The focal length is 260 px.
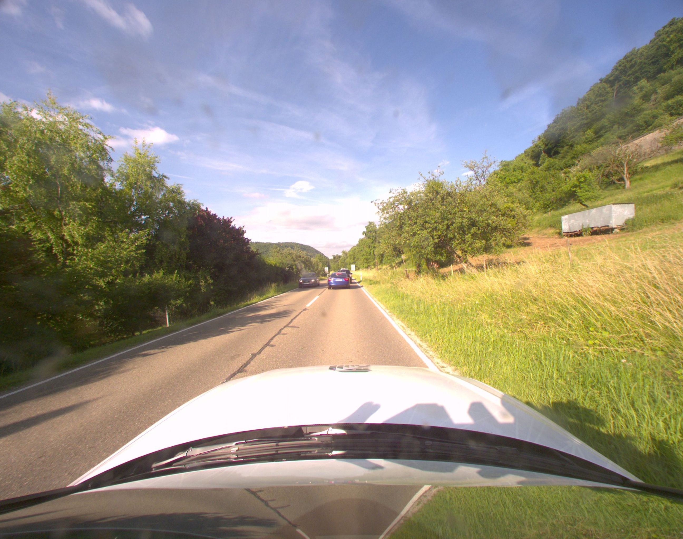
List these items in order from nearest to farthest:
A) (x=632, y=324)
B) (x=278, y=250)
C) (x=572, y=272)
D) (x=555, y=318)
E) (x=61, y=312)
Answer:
(x=632, y=324), (x=555, y=318), (x=572, y=272), (x=61, y=312), (x=278, y=250)

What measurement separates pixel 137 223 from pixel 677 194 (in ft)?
141

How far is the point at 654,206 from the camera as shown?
22410 mm

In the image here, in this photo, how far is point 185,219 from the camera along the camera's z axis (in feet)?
48.8

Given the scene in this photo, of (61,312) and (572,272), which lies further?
(61,312)

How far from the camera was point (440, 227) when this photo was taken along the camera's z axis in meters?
12.6

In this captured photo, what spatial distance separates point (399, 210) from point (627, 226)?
2181 cm

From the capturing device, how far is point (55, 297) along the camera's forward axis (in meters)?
7.12

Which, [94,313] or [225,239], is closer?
[94,313]

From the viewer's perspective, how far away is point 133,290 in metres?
10.3

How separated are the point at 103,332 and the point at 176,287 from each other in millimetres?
3174

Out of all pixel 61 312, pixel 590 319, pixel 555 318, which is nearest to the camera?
pixel 590 319

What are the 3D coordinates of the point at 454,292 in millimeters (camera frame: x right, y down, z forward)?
(3701, 809, 8714)

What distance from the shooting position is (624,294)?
401 cm

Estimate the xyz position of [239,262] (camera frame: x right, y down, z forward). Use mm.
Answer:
(-8983, -466, 21435)

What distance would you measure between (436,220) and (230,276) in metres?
14.5

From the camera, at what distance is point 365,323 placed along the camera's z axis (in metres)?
7.14

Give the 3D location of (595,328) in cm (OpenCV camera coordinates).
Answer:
(372, 89, 382)

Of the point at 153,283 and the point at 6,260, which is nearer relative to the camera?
the point at 6,260

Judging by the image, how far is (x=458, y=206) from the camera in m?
13.9

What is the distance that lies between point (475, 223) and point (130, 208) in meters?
17.7

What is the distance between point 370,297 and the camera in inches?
551

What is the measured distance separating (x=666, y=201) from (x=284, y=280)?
4229 cm
